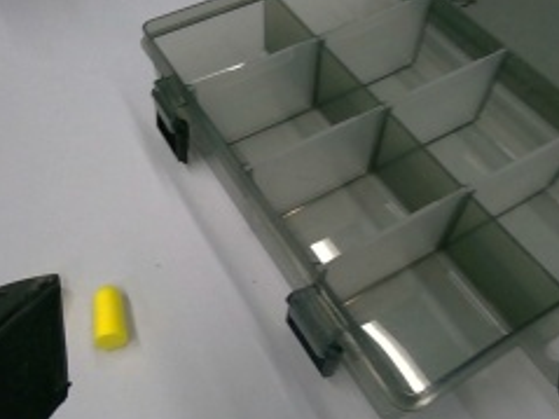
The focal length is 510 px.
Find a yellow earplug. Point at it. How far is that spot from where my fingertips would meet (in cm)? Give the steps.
Where the fingertips would meet: at (301, 282), depth: about 11.2 cm
Yellow earplug: at (111, 338), depth: about 19.0 cm
Forward = object depth - fingertip depth = 19.0 - 11.2 = 7.8 cm
Right of the fingertips: about -6.5 cm
Down from the fingertips: about 2.6 cm
Straight-line distance = sqrt(forward^2 + right^2 + down^2) = sqrt(7.8^2 + (-6.5)^2 + 2.6^2) = 10.5 cm
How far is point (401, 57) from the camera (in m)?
0.260
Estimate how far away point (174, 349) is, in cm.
19.6
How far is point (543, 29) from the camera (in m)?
0.279
